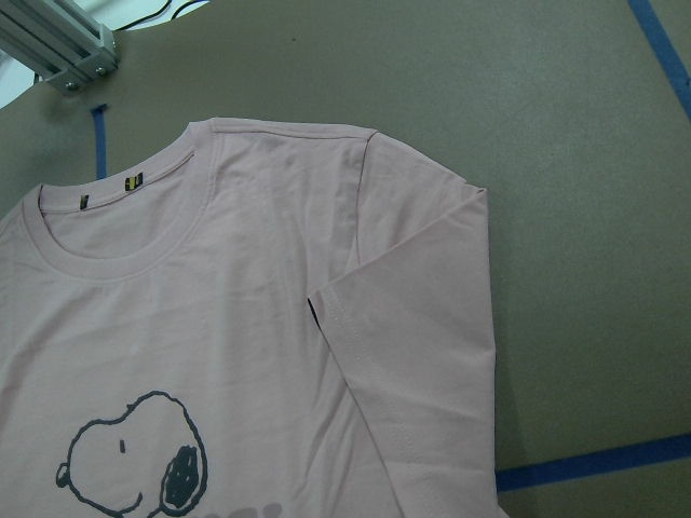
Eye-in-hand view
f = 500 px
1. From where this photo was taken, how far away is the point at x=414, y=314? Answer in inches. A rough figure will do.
11 inches
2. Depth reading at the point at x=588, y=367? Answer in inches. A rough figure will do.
10 inches
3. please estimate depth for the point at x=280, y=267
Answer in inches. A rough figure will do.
13 inches
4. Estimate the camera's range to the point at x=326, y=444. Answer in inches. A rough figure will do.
11 inches
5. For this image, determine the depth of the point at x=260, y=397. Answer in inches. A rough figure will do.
12 inches
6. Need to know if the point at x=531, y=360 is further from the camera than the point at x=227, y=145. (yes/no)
no
